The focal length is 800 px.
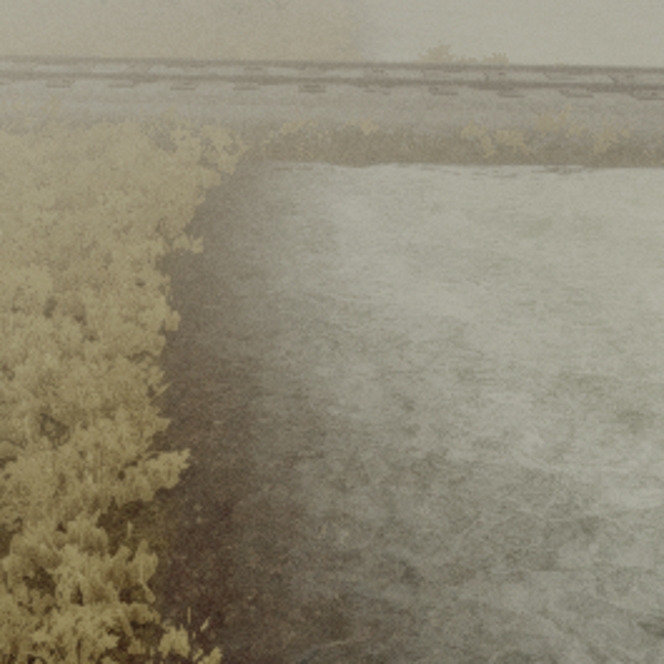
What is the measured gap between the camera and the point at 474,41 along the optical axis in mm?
26371

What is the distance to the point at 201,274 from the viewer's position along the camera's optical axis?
36.5 feet

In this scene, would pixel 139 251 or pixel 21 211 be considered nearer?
pixel 139 251

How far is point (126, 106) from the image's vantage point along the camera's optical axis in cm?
1629

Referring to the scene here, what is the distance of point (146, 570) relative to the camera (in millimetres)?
6411

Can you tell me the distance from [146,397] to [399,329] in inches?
138

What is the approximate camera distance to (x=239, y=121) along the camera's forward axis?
15832mm

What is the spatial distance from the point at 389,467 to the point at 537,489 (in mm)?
1390

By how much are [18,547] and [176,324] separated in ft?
12.9

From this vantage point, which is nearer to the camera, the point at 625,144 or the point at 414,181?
the point at 414,181

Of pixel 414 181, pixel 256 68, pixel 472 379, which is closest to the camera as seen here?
pixel 472 379

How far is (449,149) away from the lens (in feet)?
51.3

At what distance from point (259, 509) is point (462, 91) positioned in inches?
497

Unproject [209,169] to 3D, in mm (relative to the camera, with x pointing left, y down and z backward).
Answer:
(2343, -3081, -14737)

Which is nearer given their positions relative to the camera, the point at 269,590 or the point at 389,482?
the point at 269,590

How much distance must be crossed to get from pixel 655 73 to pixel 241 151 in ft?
32.9

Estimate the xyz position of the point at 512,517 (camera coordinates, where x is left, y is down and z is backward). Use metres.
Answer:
(-1.59, 1.65, -7.50)

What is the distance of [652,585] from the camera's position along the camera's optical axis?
6.98 m

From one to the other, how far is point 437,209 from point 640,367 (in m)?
4.96

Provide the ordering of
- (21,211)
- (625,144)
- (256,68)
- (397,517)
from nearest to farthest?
(397,517) < (21,211) < (625,144) < (256,68)

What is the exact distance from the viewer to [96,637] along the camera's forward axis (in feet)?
18.0

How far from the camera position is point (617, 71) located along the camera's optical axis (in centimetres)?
1871

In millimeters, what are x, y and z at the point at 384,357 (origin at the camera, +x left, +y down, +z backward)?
(-586, 272, -9653)
